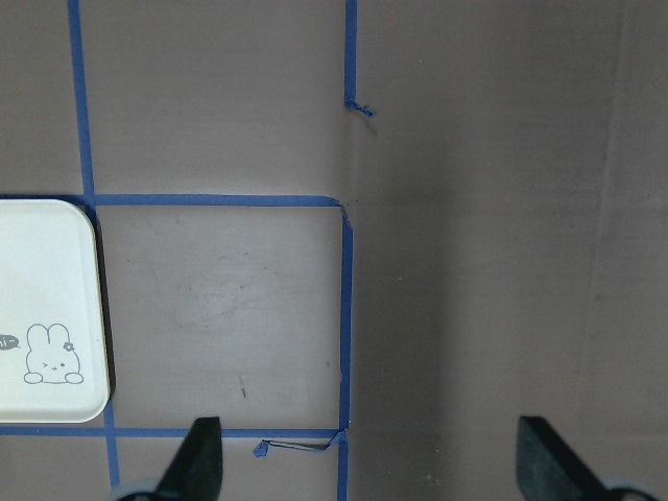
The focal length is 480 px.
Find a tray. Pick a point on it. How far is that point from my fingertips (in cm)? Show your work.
Where the fingertips would meet: at (374, 426), depth ≈ 16.0 cm
Tray: at (52, 314), depth ≈ 47.1 cm
Ahead = object depth - fingertip depth = 47.1 - 16.0 = 31.1 cm
Right of the fingertips ≈ -28.9 cm
Down from the fingertips ≈ 0.3 cm
Straight-line distance = sqrt(ahead^2 + right^2 + down^2) = sqrt(31.1^2 + (-28.9)^2 + 0.3^2) = 42.5 cm
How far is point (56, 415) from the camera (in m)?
0.493
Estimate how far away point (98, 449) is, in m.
0.501
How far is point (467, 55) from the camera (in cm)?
42.6
